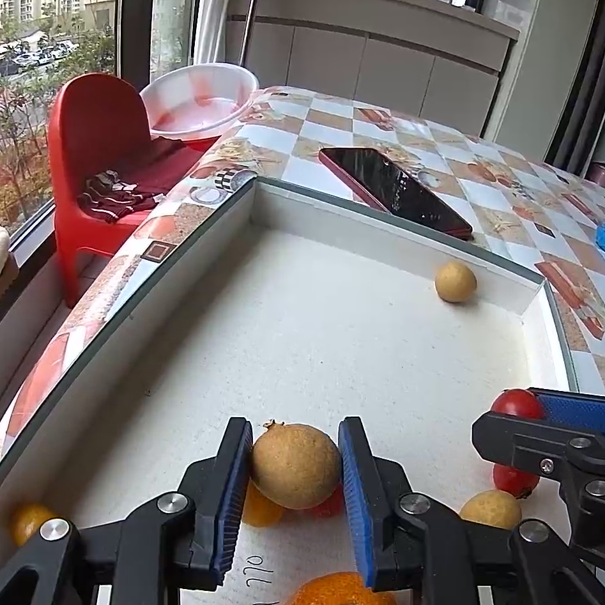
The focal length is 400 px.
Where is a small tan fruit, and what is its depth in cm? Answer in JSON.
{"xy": [293, 460], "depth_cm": 10.3}
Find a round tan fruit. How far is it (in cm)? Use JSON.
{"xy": [496, 509], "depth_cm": 12.4}
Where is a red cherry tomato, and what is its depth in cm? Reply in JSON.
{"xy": [510, 480], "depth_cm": 14.1}
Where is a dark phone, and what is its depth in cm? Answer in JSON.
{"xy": [368, 172], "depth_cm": 34.9}
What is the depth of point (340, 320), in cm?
21.3
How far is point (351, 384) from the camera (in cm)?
18.3
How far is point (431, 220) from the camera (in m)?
0.304
